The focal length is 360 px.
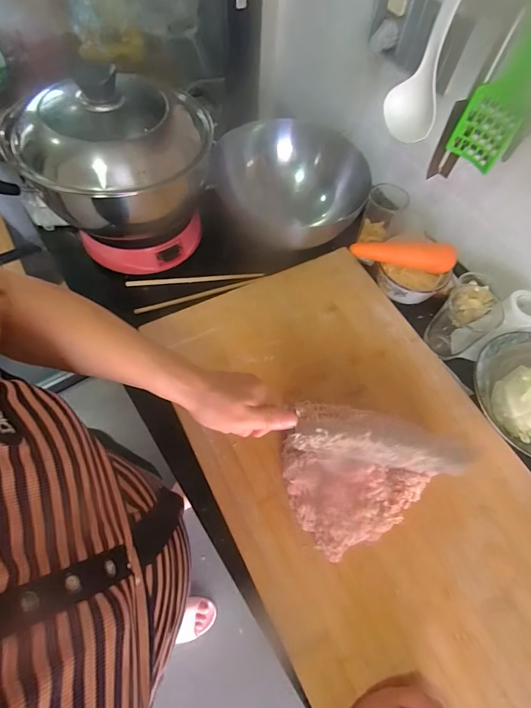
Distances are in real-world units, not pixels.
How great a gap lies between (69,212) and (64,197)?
0.171 feet

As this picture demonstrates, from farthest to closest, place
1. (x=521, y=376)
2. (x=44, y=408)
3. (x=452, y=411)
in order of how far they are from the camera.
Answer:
(x=452, y=411)
(x=521, y=376)
(x=44, y=408)

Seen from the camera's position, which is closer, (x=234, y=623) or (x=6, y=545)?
(x=6, y=545)

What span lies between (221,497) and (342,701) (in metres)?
0.244

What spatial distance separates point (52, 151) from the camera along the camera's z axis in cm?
48.3

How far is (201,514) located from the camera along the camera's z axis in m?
0.484

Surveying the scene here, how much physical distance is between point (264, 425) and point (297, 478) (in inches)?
5.90

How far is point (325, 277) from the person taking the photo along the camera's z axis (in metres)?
0.632

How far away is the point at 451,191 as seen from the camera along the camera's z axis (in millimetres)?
600

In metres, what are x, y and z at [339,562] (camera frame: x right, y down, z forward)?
(0.091, 0.253, 0.441)

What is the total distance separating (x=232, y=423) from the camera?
13.59 inches

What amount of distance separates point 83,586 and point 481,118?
1.939ft

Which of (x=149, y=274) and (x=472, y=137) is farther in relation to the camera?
(x=149, y=274)

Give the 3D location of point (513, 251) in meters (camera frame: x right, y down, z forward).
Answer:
(0.385, -0.158, 0.540)

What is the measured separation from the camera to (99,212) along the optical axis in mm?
483

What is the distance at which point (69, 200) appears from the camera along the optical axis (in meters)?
0.471

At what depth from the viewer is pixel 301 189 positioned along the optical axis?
0.676 m

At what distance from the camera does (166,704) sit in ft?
3.111

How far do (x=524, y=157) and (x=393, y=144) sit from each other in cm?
23.6

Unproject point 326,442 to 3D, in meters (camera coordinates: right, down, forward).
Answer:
(0.068, 0.097, 0.394)

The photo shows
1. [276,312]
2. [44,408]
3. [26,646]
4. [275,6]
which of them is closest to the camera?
[26,646]

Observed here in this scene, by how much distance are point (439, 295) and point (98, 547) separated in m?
0.589

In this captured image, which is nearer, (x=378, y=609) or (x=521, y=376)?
(x=378, y=609)
